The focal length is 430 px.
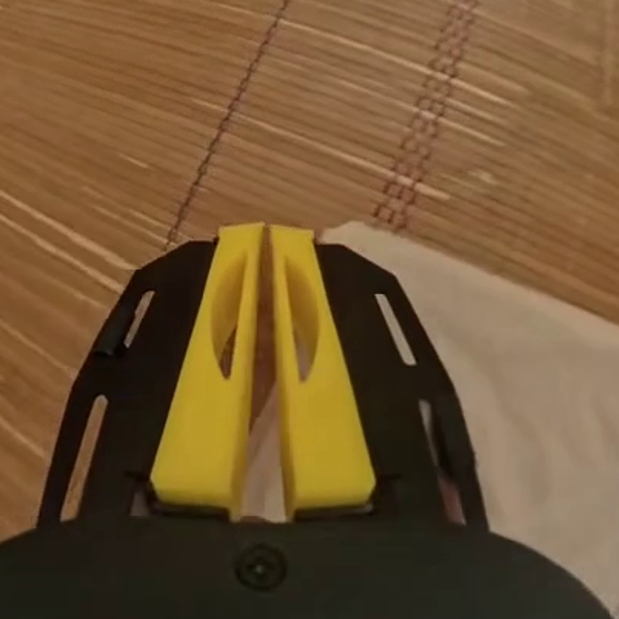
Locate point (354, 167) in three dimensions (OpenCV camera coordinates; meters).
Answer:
(0.024, -0.071, 0.210)

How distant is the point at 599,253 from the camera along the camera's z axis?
0.668 ft

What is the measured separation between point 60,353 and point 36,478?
0.279 ft

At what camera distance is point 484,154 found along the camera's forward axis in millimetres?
206

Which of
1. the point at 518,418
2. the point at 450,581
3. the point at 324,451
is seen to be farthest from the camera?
the point at 518,418

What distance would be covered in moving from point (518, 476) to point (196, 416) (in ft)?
0.613

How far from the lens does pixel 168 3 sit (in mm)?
213

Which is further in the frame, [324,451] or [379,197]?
[379,197]

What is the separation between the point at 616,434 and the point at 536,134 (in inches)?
6.45

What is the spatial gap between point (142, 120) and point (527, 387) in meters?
0.247

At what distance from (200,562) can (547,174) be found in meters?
0.232

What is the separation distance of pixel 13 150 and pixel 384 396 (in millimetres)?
269

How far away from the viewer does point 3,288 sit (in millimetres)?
222

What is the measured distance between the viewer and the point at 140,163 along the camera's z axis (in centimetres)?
21.6

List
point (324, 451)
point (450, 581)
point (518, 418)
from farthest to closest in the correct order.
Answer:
point (518, 418) > point (324, 451) > point (450, 581)

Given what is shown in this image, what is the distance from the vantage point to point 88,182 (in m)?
0.217

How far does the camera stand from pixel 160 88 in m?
0.214

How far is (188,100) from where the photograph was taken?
21.4cm

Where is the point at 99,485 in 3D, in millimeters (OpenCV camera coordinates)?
(-33, 30, 63)

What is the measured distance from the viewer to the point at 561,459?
0.644 feet

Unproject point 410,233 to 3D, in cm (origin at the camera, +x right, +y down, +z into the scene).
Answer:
(5.0, -3.7, 20.9)

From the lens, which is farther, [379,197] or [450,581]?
[379,197]
